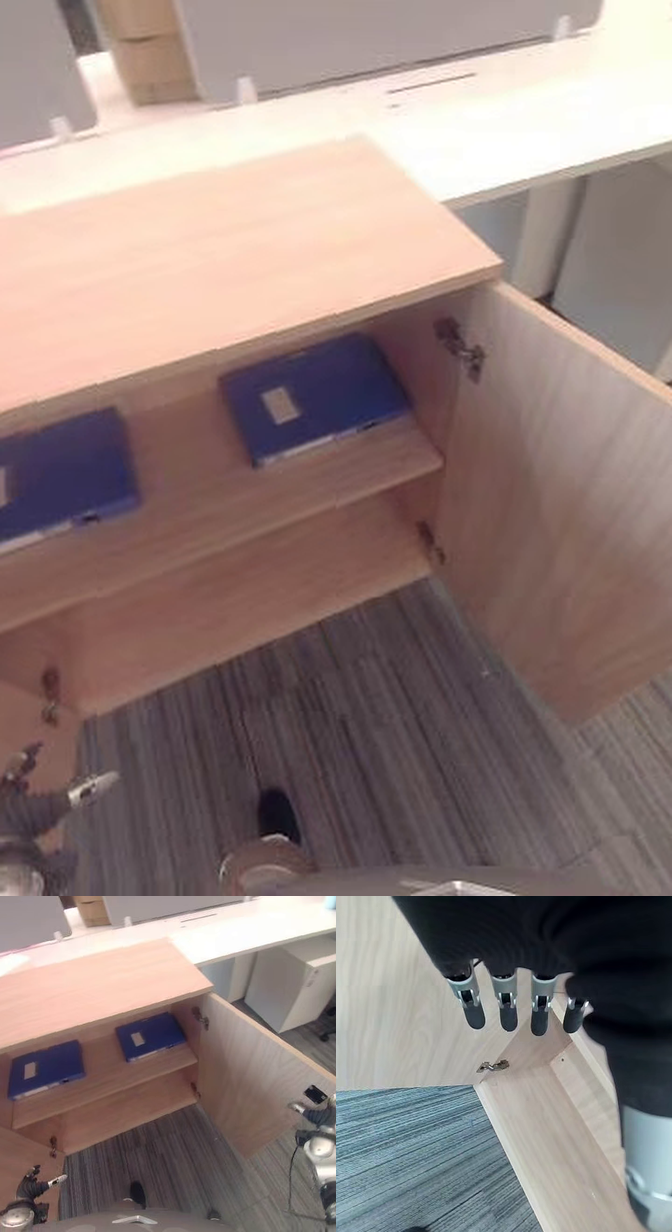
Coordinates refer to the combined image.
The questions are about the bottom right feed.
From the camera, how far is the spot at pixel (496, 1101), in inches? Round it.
approx. 25 in
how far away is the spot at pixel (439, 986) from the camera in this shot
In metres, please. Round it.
approx. 0.30 m
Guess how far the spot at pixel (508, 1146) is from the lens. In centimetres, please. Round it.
approx. 61 cm
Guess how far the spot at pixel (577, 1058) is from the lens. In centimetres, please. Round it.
approx. 69 cm
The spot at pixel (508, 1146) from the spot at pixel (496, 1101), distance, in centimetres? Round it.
approx. 13 cm
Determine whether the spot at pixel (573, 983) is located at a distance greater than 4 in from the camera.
no
